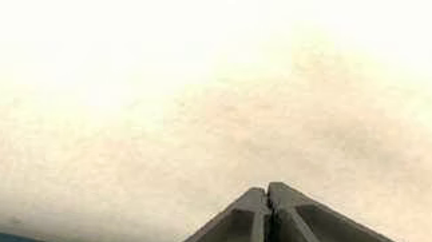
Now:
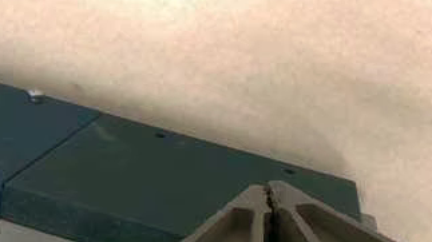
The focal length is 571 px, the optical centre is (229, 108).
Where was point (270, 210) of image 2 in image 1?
on the gripper
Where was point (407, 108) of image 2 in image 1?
out of view
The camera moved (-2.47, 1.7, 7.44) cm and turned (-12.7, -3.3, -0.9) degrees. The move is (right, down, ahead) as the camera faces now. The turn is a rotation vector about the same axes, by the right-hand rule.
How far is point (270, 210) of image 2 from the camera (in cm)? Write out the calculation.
Same point in image 1: it moves with the camera, so can't triangulate
Depth by eye ≈ 12.3 cm
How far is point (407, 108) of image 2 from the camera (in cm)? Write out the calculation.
Same point in image 1: out of view, so can't triangulate
Depth by eye ≈ 21.4 cm
